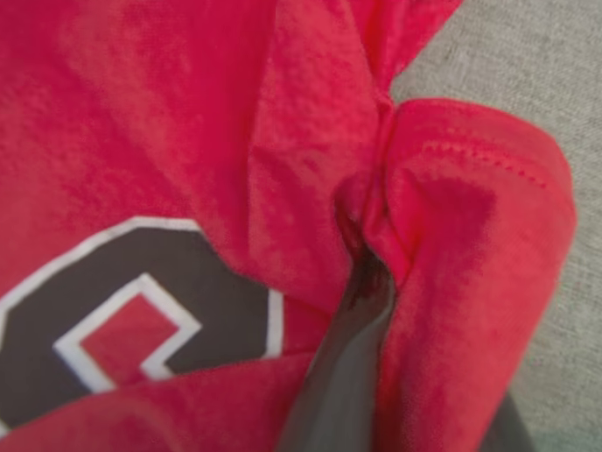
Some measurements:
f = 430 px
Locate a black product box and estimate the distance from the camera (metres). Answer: Not in this picture
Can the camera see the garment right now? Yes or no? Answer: Yes
